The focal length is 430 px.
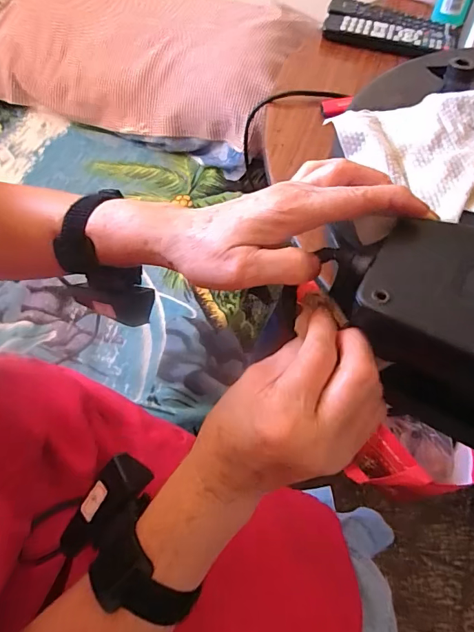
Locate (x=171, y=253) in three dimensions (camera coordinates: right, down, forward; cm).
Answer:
(-4.2, -4.4, 28.7)

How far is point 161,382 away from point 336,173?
1.474ft

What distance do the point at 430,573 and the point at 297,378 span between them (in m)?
0.942

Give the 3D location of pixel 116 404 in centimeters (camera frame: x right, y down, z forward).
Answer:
(-13.1, 9.3, 49.2)

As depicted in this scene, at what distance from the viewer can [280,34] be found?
764 millimetres

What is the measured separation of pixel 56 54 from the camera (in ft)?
2.816

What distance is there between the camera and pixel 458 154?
0.297 meters

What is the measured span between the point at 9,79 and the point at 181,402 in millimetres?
764

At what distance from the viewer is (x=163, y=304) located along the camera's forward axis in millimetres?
714

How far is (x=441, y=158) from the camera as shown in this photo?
0.300m

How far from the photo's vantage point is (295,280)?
260mm

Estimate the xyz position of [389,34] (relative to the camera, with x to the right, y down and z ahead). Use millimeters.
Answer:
(218, -402, 571)

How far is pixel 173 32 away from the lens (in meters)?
0.787

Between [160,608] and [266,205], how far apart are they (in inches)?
9.88

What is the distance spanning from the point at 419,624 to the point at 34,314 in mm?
951

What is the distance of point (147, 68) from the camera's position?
807mm

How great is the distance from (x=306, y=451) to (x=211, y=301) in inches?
19.75

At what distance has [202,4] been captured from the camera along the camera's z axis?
833mm
